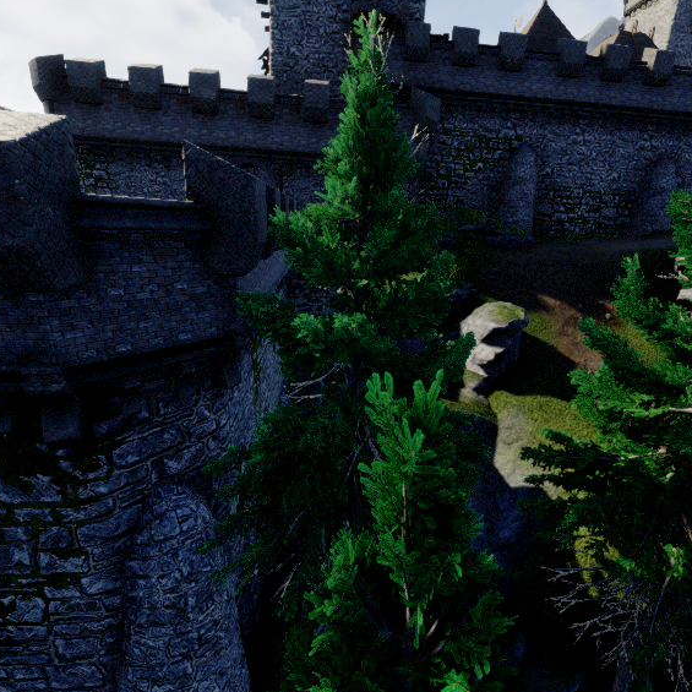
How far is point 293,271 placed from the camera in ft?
83.0

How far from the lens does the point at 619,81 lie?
24659 mm

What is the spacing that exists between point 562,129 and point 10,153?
3088 centimetres

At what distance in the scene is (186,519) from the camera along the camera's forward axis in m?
8.41

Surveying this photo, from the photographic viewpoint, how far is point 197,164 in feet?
23.0

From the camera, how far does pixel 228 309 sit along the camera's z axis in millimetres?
8178

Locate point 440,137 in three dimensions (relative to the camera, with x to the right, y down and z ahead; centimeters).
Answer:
(629, -1380, 2583)

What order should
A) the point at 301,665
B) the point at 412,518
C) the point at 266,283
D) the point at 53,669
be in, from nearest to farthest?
1. the point at 412,518
2. the point at 301,665
3. the point at 53,669
4. the point at 266,283

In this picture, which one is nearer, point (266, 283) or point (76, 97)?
point (266, 283)

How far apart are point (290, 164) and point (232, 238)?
17904 millimetres

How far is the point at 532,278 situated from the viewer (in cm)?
1949

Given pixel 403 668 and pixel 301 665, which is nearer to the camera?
pixel 403 668

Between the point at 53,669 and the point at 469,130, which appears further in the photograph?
the point at 469,130

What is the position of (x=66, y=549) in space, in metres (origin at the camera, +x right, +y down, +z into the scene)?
(-5.41, 3.95, 7.80)

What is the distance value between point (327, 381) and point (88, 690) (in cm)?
1449

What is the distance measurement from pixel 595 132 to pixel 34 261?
32.7 m

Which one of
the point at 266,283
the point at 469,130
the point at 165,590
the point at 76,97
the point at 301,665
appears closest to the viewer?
the point at 301,665

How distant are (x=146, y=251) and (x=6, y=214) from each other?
6.55 ft

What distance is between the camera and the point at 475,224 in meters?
22.6

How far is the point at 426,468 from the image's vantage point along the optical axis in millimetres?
2682

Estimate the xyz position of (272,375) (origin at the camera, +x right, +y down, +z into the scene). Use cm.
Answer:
(-353, 143, 1915)

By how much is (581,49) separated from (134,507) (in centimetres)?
3264

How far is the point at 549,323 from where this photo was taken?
1699cm
